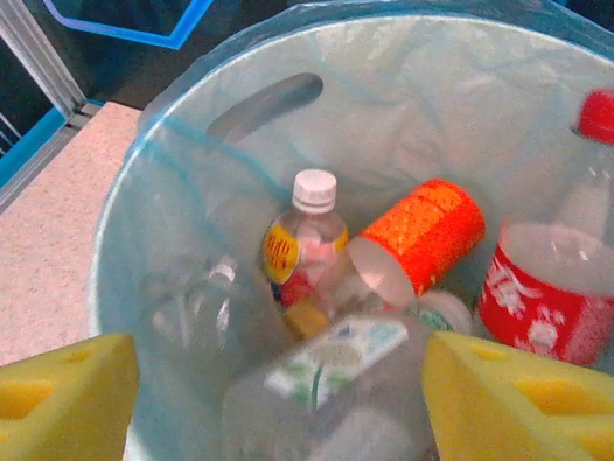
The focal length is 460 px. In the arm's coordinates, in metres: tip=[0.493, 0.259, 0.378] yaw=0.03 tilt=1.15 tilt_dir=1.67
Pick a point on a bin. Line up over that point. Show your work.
Bin: at (461, 84)
Going straight down, the gripper lands at: (319, 443)
Error right in the image ~ 0.096 m
Error up in the image ~ 0.182 m
Image right, in the arm's axes = (cos(yaw), sin(yaw)) = (cos(0.03), sin(0.03)) = (1.000, 0.030)
Image up, in the arm's axes = (-sin(yaw), cos(yaw)) = (-0.030, 1.000)
Move = error right * image right + error up * image up = 0.096 * (1.000, 0.030) + 0.182 * (-0.030, 1.000) = (0.091, 0.185) m
Goal = tip + move = (0.493, 0.259) + (0.091, 0.185) = (0.584, 0.444) m
Length of the move = sqrt(0.091**2 + 0.185**2) = 0.206 m
Lined up already (within 0.02 m)? 0.206 >= 0.02, so no
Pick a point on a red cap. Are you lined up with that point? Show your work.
Red cap: at (612, 116)
Going straight down, the gripper lands at: (319, 443)
Error right in the image ~ 0.138 m
Error up in the image ~ 0.115 m
Image right, in the arm's axes = (cos(yaw), sin(yaw)) = (cos(0.03), sin(0.03)) = (1.000, 0.030)
Image up, in the arm's axes = (-sin(yaw), cos(yaw)) = (-0.030, 1.000)
Move = error right * image right + error up * image up = 0.138 * (1.000, 0.030) + 0.115 * (-0.030, 1.000) = (0.135, 0.119) m
Goal = tip + move = (0.493, 0.259) + (0.135, 0.119) = (0.628, 0.378) m
Length of the move = sqrt(0.135**2 + 0.119**2) = 0.180 m
Lined up (within 0.02 m)? 0.180 >= 0.02, so no
